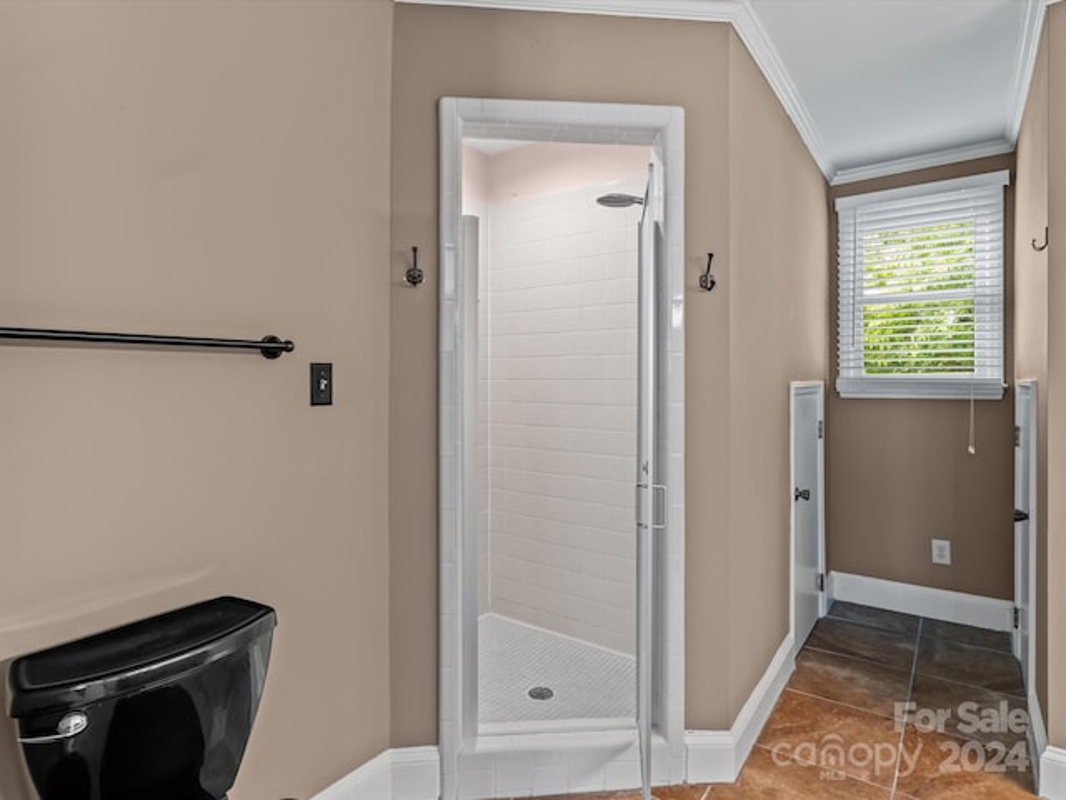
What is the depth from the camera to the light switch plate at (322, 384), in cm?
168.0
